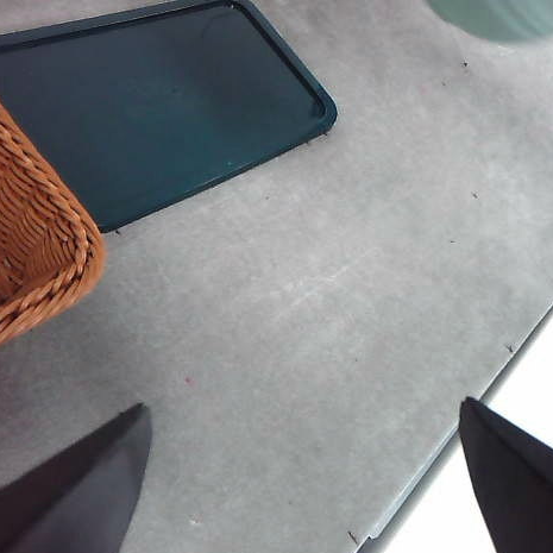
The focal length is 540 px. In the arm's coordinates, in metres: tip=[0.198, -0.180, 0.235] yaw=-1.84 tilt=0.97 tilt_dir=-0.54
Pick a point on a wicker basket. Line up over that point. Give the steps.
Wicker basket: at (11, 249)
Where the gripper would land: (165, 540)
Error right in the picture ~ -0.111 m
Error up in the picture ~ 0.143 m
Picture right, in the arm's axes = (cos(yaw), sin(yaw)) = (cos(-1.84), sin(-1.84)) = (-0.266, -0.964)
Picture up, in the arm's axes = (-sin(yaw), cos(yaw)) = (0.964, -0.266)
Move = error right * picture right + error up * picture up = -0.111 * (-0.266, -0.964) + 0.143 * (0.964, -0.266) = (0.167, 0.069) m
New position = tip + move = (0.198, -0.180) + (0.167, 0.069) = (0.365, -0.111) m
Length of the move = sqrt(0.167**2 + 0.069**2) = 0.181 m
Lined up before moving (within 0.02 m)? 0.181 >= 0.02, so no
